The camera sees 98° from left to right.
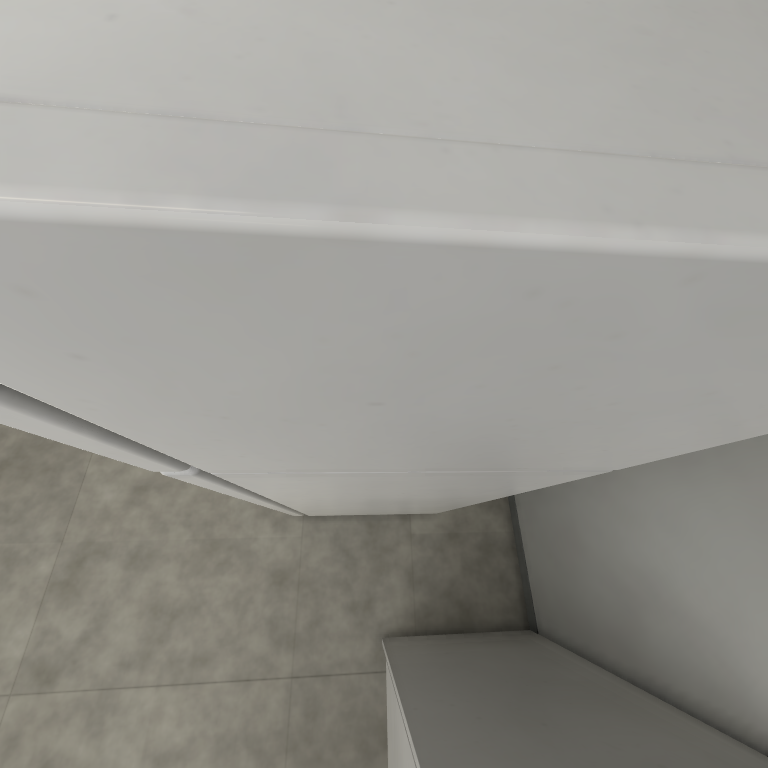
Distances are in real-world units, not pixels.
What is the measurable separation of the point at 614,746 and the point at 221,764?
3.900ft

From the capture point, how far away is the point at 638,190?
98 millimetres

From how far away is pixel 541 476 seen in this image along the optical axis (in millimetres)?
484

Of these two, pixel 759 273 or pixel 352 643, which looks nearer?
pixel 759 273

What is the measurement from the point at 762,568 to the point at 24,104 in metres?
0.965

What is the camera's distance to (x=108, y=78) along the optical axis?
0.318ft

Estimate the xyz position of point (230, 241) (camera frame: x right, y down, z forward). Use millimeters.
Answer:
(-40, -37, 87)

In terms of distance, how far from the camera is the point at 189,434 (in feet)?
0.812

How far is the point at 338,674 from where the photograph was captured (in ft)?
3.867

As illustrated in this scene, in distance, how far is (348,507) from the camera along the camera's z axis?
964 millimetres

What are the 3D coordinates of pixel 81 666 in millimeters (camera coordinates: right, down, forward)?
(-1028, 960, 1126)

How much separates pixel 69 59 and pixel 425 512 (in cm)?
136.6

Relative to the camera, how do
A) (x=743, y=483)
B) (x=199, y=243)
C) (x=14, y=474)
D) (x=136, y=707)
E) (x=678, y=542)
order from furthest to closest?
(x=14, y=474)
(x=136, y=707)
(x=678, y=542)
(x=743, y=483)
(x=199, y=243)

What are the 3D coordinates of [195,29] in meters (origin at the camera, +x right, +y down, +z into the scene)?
(-0.064, -0.121, 0.113)

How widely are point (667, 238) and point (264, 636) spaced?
1.555 metres

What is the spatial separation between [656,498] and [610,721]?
45.9 centimetres

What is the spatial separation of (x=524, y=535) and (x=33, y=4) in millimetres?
1596

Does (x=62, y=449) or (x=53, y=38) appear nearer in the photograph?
(x=53, y=38)

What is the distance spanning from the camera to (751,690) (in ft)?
1.898

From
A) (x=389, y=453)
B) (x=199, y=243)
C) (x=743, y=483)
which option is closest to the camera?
(x=199, y=243)

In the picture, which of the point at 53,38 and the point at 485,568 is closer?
the point at 53,38

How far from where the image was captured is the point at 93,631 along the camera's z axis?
3.829 feet

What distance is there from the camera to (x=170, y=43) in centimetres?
10.8
